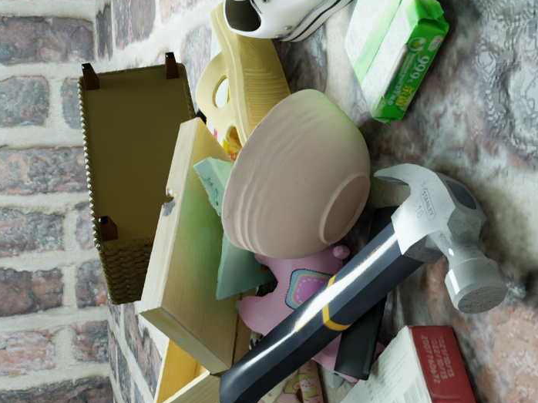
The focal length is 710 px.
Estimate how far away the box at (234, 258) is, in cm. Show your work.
Endpoints: (218, 158), (242, 293)
Actual span ≈ 14.1 cm
Span in pixels = √((242 - 218)² + (293 - 158)²) = 137 px
Depth = focal length · actual span / span in pixels = 710 · 14.1 / 137 = 73.1 cm
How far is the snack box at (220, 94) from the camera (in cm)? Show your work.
Endpoints: (211, 31), (226, 151)
Actual span ≈ 16.1 cm
Span in pixels = √((226 - 211)² + (151 - 31)²) = 121 px
Depth = focal length · actual span / span in pixels = 710 · 16.1 / 121 = 94.5 cm
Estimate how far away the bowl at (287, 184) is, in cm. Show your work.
Endpoints: (300, 90), (300, 258)
Actual span ≈ 14.3 cm
Span in pixels = 258 - 90 = 168 px
Depth = focal length · actual span / span in pixels = 710 · 14.3 / 168 = 60.4 cm
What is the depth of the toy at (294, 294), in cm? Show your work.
Endpoints: (330, 246), (329, 370)
Actual span ≈ 11.5 cm
Span in pixels = √((330 - 329)² + (370 - 246)²) = 124 px
Depth = focal length · actual span / span in pixels = 710 · 11.5 / 124 = 65.8 cm
